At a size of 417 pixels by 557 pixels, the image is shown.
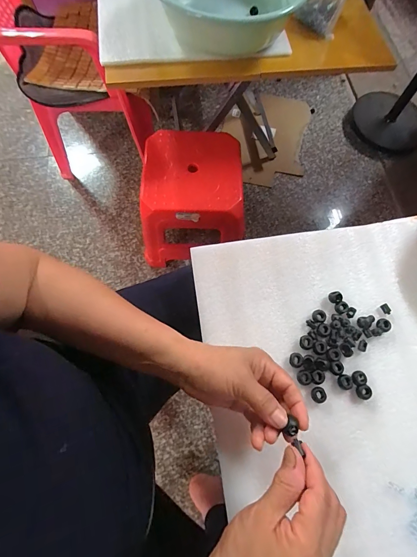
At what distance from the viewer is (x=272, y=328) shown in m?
0.396

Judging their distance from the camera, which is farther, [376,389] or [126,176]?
[126,176]

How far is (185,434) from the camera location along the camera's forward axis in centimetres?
82.4

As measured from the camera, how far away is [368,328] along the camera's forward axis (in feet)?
1.269

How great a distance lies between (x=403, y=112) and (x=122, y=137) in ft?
3.555

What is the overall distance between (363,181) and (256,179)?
398mm

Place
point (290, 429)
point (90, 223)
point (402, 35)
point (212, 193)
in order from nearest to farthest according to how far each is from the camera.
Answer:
point (290, 429) → point (212, 193) → point (90, 223) → point (402, 35)

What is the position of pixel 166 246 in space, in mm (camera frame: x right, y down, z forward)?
(-116, -95, 853)

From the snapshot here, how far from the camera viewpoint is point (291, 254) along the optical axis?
416mm

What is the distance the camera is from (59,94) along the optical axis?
0.782 metres

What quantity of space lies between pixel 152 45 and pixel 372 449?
2.541ft

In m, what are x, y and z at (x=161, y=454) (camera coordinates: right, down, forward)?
(-0.114, 0.440, 0.811)

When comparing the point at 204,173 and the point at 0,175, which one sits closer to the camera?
the point at 204,173

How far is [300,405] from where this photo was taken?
0.300 m

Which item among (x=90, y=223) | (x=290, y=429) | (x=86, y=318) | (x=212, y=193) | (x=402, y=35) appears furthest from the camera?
(x=402, y=35)

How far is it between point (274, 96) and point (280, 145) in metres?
0.299

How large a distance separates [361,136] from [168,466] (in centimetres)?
132.1

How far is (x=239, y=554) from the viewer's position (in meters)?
0.238

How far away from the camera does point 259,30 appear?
0.542 metres

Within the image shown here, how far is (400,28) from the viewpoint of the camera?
1428 millimetres

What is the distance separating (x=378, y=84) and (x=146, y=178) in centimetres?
135.1

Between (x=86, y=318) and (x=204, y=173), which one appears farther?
(x=204, y=173)

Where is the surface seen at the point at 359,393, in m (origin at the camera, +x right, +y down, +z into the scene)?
(0.185, 0.138, 0.365)
